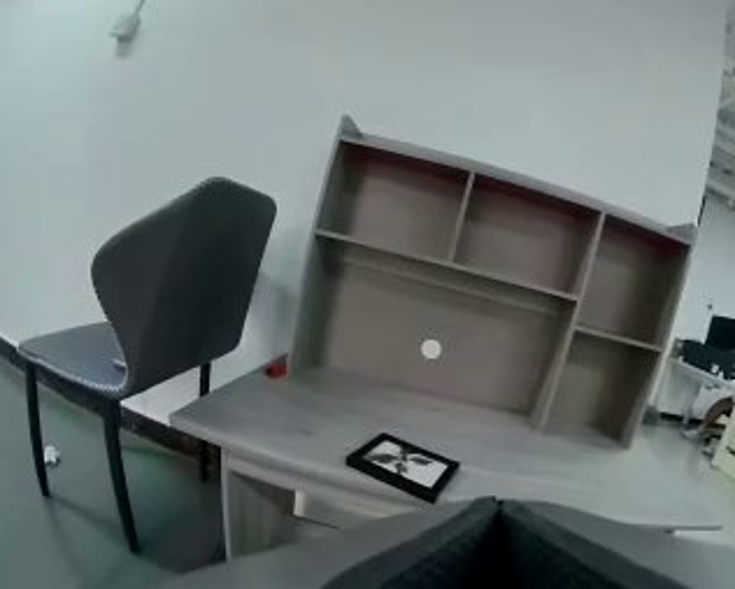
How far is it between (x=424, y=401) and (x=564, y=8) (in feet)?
3.852

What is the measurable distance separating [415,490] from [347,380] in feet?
1.443

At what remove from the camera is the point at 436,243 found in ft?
2.893

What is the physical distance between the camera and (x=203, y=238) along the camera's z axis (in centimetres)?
65.2

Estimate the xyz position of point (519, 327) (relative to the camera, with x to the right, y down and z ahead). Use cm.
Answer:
(38.5, 8.1, 83.8)

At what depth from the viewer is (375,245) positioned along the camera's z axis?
789mm

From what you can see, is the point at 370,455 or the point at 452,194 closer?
the point at 370,455

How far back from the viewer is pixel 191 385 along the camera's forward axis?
104.3 centimetres

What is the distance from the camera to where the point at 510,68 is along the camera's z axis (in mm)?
815

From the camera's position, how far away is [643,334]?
0.730 m

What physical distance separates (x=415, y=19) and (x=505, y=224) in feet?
2.110

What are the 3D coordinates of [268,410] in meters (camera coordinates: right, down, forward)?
(-0.189, 0.209, 0.653)

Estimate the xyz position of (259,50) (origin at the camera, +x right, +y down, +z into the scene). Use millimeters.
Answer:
(-358, -712, 987)

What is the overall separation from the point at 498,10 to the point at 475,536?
118.1 cm

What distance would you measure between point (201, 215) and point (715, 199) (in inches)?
177.07

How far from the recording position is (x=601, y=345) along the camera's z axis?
784 mm

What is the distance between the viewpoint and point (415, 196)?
88.8 centimetres

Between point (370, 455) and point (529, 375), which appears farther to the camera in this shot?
point (529, 375)

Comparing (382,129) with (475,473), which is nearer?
(475,473)

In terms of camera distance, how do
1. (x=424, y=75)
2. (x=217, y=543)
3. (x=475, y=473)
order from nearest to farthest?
(x=475, y=473), (x=217, y=543), (x=424, y=75)

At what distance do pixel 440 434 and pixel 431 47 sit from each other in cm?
97.8

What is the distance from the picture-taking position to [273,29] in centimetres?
97.5

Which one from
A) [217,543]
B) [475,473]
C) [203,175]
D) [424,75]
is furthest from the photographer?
[203,175]
